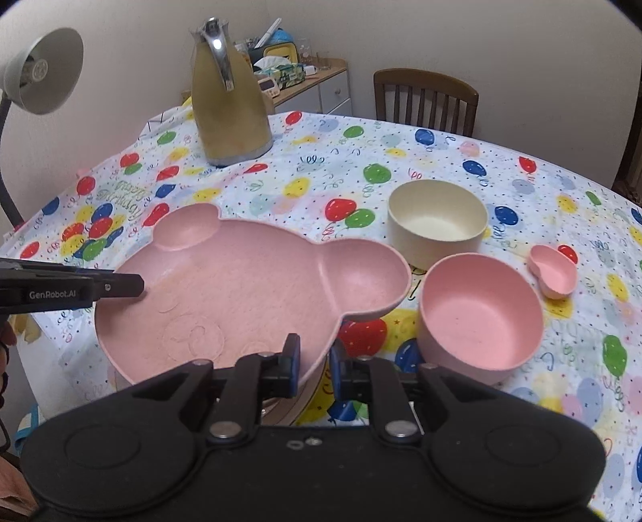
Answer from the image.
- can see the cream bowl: yes
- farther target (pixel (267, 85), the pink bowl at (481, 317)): pixel (267, 85)
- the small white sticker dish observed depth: no small white sticker dish visible
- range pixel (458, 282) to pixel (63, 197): 26.3 in
